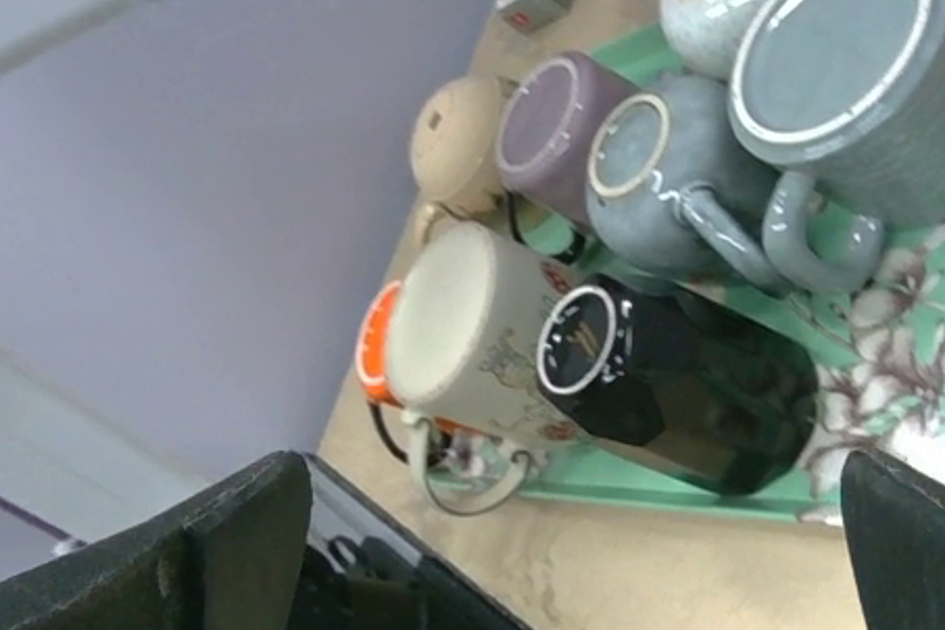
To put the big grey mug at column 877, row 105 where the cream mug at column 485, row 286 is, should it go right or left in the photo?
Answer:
left
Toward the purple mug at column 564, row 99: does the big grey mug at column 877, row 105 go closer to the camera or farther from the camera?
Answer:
farther
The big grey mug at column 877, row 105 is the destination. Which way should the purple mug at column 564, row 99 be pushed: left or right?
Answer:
right
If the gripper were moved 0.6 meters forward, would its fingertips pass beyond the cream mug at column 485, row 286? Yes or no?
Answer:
yes
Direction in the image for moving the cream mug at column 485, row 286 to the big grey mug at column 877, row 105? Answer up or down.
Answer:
up
